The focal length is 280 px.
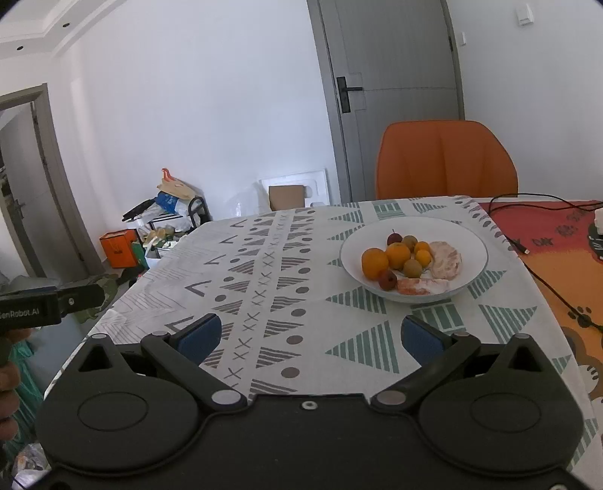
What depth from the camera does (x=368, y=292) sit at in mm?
366

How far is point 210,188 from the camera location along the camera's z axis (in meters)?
1.996

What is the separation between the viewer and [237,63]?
153.3 cm

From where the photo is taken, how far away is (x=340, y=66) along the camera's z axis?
1474mm

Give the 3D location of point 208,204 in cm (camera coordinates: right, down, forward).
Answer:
(-77.9, -35.1, 205.8)

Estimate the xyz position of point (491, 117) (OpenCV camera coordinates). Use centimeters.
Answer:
(96.7, -70.6, 114.8)

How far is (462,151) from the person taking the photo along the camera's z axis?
77.7cm

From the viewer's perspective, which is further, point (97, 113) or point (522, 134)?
point (97, 113)

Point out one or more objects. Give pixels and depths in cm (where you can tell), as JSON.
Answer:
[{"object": "white bowl", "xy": [470, 241], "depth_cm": 36.6}, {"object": "grey door", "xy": [392, 74], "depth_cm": 145.2}, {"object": "patterned tablecloth", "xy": [286, 271], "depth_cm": 44.8}, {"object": "black cable", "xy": [543, 278]}, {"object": "red-orange mat", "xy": [557, 241]}, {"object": "orange chair", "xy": [447, 160], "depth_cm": 80.6}]

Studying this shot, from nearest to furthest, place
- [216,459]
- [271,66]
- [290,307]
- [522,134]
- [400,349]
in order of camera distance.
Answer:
1. [216,459]
2. [400,349]
3. [290,307]
4. [522,134]
5. [271,66]

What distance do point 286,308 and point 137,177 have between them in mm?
2302

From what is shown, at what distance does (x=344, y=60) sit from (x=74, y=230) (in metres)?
2.821

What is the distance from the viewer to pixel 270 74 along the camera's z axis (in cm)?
155.5

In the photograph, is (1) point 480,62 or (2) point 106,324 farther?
(1) point 480,62

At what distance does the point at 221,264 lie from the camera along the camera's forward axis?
495mm

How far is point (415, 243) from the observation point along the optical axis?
41.0 cm

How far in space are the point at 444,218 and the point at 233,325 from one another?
0.427 m

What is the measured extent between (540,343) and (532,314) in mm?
47
